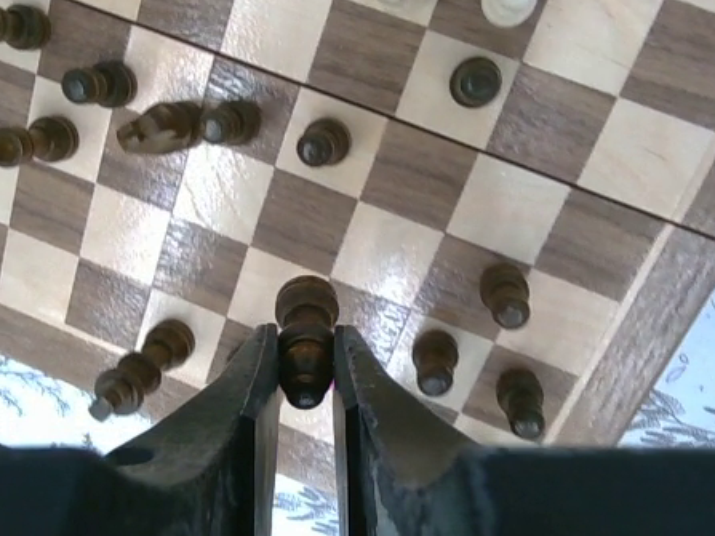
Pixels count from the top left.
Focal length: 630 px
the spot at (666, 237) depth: 20.4 cm
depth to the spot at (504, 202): 20.6 cm
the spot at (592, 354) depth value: 21.8 cm
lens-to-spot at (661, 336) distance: 21.3 cm
